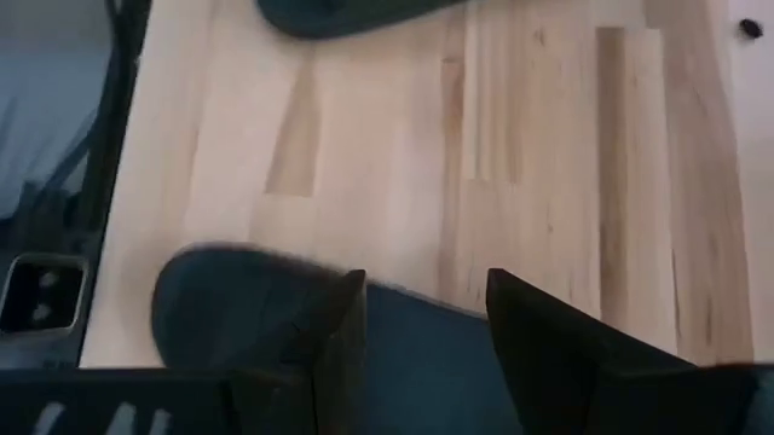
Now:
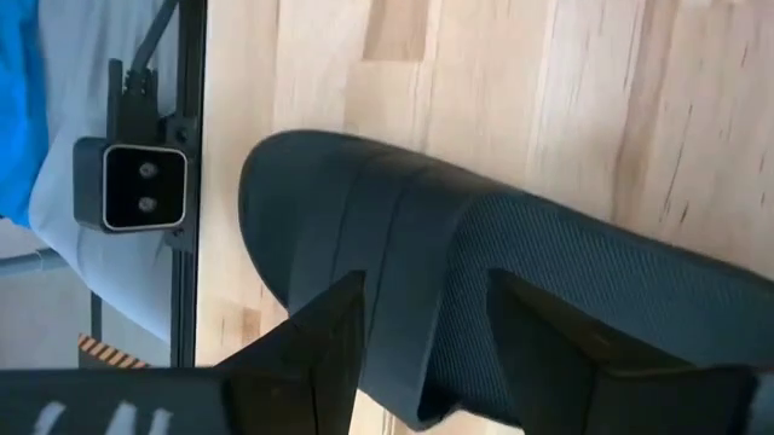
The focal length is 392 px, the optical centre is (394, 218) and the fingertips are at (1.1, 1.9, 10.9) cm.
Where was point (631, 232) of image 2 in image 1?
[453, 306]
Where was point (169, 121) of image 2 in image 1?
[71, 235]
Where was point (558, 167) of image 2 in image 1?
[403, 268]
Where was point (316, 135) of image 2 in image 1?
[226, 252]
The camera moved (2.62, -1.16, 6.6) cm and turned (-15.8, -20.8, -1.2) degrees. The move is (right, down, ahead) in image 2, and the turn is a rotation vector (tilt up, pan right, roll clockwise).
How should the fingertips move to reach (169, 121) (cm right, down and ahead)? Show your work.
In image 1: (71, 235)
Lens distortion: small
Without the rotation = (71, 235) rotated by (15.8, 20.8, 1.2) degrees = (258, 127)
Disparity in x = 258 − 169 = 89 px
Pixels from centre = 258 − 394 = -136 px
Depth = (focal length × move right − pixels from centre × move ahead) / disparity = (392 × 2.62 − (-136) × 6.6) / 89 = (1027.04 − (-897.6)) / 89 = 1924.64 / 89 = 21.6 cm
Right of the camera = (x − centre x) × depth / focal length = (169 − 394) × 21.6 / 392 = -12.4 cm
Down from the camera = (y − centre y) × depth / focal length = (121 − 218) × 21.6 / 392 = -5.3 cm
From the fingertips = (right, down, depth) − fingertips = (-12.4, -5.3, 21.6) − (1.1, 1.9, 10.9) = (-13.5, -7.2, 10.7) cm
Is that point where the fingertips would close? no
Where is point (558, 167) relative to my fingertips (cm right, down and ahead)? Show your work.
In image 1: (403, 268)
Lens distortion: small
Without the rotation = (403, 268) rotated by (15.8, 20.8, 1.2) degrees = (555, 159)
Disparity in y = 159 − 167 = -8 px, too small to triangulate
Depth by eye ≈ 15.3 cm
Right of the camera = (x − centre x) × depth / focal length = (558 − 394) × 15.3 / 392 = 6.4 cm
Down from the camera = (y − centre y) × depth / focal length = (167 − 218) × 15.3 / 392 = -2.0 cm
From the fingertips = (right, down, depth) − fingertips = (6.4, -2.0, 15.3) − (1.1, 1.9, 10.9) = (5.3, -3.9, 4.4) cm
Is that point where the fingertips would close? no
